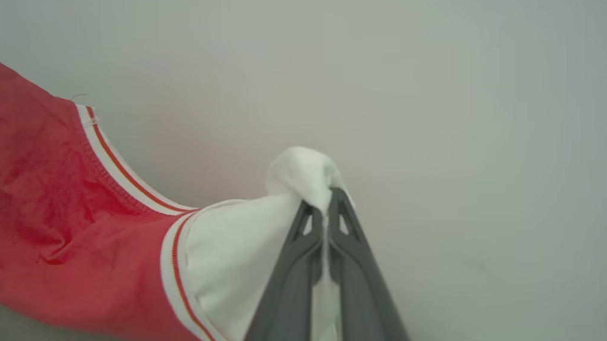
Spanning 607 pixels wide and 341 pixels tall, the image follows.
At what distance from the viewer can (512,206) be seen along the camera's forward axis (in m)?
0.301

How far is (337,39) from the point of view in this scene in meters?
0.291

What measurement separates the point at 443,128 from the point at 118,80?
1.352 ft

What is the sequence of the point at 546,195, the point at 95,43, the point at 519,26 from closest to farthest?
the point at 519,26
the point at 546,195
the point at 95,43

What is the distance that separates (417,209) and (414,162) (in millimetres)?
62

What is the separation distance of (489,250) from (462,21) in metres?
0.258

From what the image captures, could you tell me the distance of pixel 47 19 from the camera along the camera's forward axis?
0.399 m

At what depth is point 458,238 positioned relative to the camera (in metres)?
0.339

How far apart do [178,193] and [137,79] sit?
0.168 meters

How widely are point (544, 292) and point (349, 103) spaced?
338mm

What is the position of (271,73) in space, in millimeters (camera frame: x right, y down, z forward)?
(-35, -107, 329)

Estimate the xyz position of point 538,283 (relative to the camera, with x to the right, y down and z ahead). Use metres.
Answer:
(0.289, 0.139, 0.328)

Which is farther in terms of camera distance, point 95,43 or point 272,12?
point 95,43

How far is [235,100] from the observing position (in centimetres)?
35.7

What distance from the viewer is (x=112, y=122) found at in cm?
44.0

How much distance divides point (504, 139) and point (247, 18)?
0.952ft

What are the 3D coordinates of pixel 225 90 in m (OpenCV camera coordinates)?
(-0.092, -0.095, 0.356)

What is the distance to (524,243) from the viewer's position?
0.314 meters

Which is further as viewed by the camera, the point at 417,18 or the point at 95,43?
the point at 95,43

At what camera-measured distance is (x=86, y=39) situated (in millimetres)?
392

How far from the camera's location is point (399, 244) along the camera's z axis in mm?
369

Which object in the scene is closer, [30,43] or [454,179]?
[454,179]

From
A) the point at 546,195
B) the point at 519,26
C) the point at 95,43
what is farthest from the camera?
the point at 95,43
